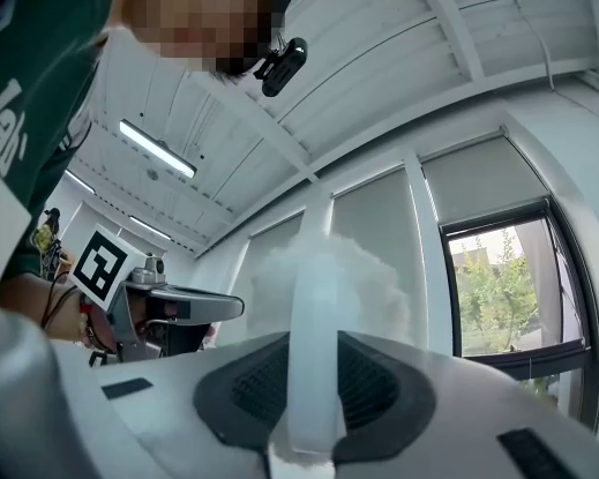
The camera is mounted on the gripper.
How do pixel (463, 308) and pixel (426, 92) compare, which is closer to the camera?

pixel (463, 308)

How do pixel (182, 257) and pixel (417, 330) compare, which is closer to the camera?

pixel (417, 330)

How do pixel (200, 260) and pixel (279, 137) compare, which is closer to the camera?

pixel (279, 137)

